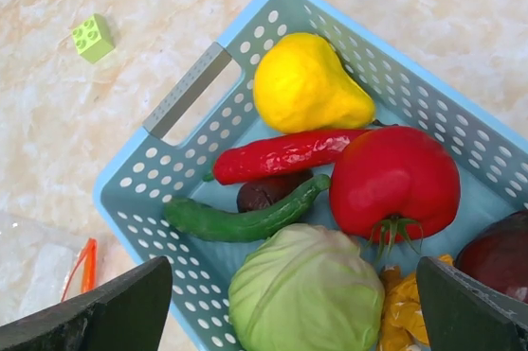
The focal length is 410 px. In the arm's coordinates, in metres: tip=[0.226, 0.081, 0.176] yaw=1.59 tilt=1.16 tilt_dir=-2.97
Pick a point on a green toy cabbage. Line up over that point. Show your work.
Green toy cabbage: at (305, 289)
Where the gripper would land: (350, 284)
Offset right in the picture ≈ -0.023 m
Offset up in the picture ≈ -0.004 m
Picture right, in the arm's axes = (cos(yaw), sin(yaw)) = (cos(1.59), sin(1.59)) = (-0.019, 1.000)
Picture up, in the arm's axes = (-sin(yaw), cos(yaw)) = (-1.000, -0.019)
Move = offset right * picture right + offset up * picture up = -0.023 * (-0.019, 1.000) + (-0.004) * (-1.000, -0.019) = (0.004, -0.023) m
New position = tip + move = (0.226, 0.081) + (0.004, -0.023) = (0.230, 0.058) m
Distance to move = sqrt(0.004^2 + (-0.023)^2) = 0.023 m
Lined up before the move (within 0.02 m)? 0.023 >= 0.02, so no
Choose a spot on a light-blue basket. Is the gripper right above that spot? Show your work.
Light-blue basket: at (515, 179)
Where the gripper would land: (350, 284)
Offset right in the picture ≈ 0.096 m
Offset up in the picture ≈ 0.061 m
Picture right, in the arm's axes = (cos(yaw), sin(yaw)) = (cos(1.59), sin(1.59)) = (-0.019, 1.000)
Picture up, in the arm's axes = (-sin(yaw), cos(yaw)) = (-1.000, -0.019)
Move = offset right * picture right + offset up * picture up = 0.096 * (-0.019, 1.000) + 0.061 * (-1.000, -0.019) = (-0.063, 0.095) m
New position = tip + move = (0.226, 0.081) + (-0.063, 0.095) = (0.163, 0.176) m
Distance to move = sqrt((-0.063)^2 + 0.095^2) = 0.114 m
Lined up (within 0.02 m)? 0.114 >= 0.02, so no
